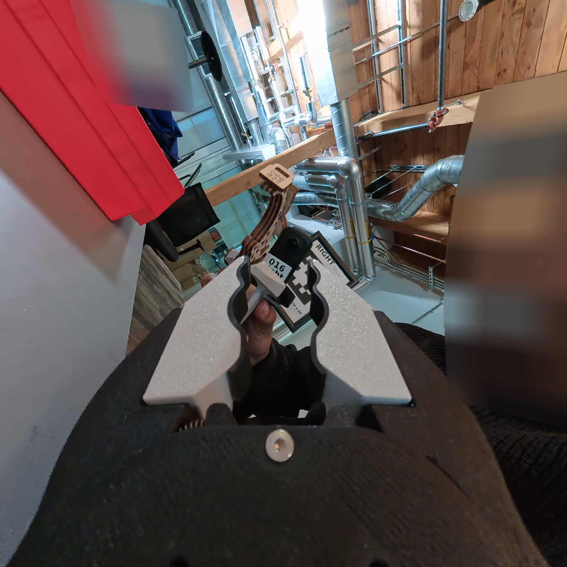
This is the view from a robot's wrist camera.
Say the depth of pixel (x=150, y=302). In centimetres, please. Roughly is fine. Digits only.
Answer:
250
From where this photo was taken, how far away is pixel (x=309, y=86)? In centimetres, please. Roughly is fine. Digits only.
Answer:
258
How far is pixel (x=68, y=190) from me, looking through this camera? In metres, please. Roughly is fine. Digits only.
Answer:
0.25
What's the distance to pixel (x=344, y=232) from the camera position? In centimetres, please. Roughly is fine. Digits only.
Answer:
316
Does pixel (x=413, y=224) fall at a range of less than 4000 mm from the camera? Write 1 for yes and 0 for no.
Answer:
1
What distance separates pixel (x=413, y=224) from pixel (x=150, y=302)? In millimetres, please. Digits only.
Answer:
3180
